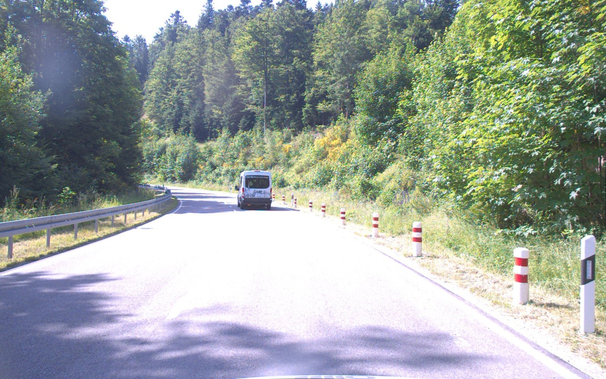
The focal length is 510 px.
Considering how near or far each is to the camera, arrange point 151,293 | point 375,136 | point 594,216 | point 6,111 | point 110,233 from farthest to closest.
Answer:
point 375,136 > point 6,111 > point 110,233 > point 594,216 > point 151,293

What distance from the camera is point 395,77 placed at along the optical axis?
134 feet

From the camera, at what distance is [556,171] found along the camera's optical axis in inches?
395

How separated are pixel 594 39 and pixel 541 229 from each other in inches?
141

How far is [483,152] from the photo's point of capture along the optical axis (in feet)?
35.7

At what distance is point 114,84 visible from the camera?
1739 inches

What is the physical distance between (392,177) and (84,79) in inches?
959

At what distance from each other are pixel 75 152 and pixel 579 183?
3848 cm

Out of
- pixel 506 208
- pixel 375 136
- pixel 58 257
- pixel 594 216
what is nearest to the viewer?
pixel 594 216

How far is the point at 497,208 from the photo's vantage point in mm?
12604

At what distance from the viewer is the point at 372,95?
40.8 m

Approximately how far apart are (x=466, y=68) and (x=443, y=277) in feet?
17.5

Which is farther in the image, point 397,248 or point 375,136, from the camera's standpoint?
point 375,136

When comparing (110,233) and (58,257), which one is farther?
(110,233)

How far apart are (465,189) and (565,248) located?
3.90 meters

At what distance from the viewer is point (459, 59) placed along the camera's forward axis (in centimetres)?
1182

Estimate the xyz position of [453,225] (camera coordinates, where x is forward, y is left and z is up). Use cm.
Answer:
(1418, -403, -105)

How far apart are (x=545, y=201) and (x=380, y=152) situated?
24.6 metres

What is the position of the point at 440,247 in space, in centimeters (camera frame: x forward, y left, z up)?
(1430, -372, -162)

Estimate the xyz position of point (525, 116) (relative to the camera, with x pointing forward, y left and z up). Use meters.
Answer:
(9.38, -3.99, 1.23)

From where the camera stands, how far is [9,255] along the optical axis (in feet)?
38.1

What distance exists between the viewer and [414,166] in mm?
26611

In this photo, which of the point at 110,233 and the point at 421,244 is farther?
the point at 110,233
